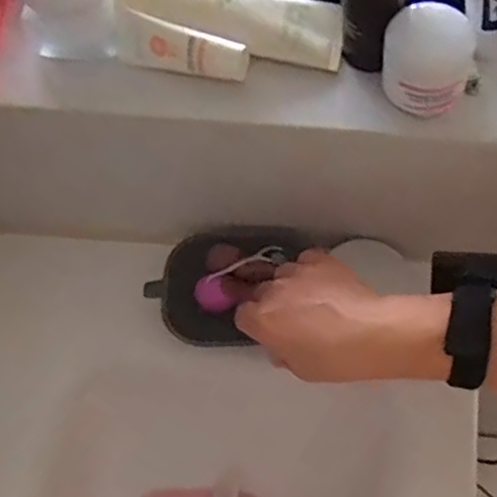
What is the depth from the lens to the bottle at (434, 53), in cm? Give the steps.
Opposite edges: (428, 1), (428, 119)
True span across the line of sight ≈ 7.8 cm
Span in pixels = 119 − 1 = 118 px
Focal length ≈ 640 px
Depth = focal length × true span ÷ span in pixels = 640 × 7.8 ÷ 118 = 42.3 cm
